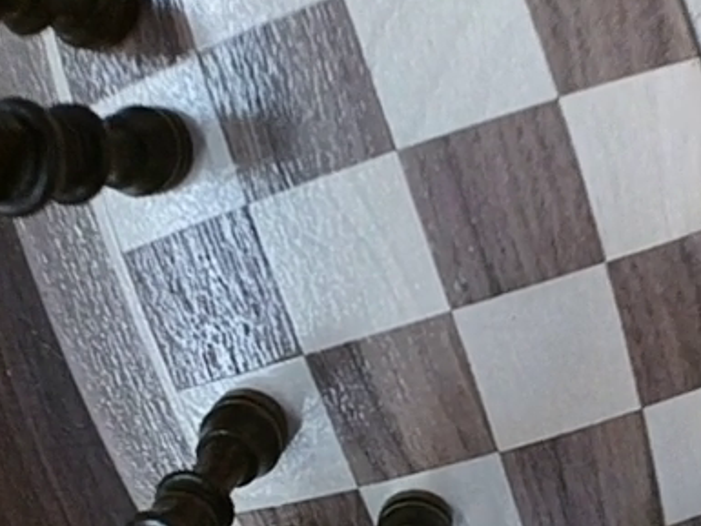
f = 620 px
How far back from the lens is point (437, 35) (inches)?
4.0 inches

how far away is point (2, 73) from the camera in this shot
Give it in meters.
0.118 meters

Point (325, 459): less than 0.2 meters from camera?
yes

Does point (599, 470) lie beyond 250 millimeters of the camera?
no

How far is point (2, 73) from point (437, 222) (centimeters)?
10.0 centimeters

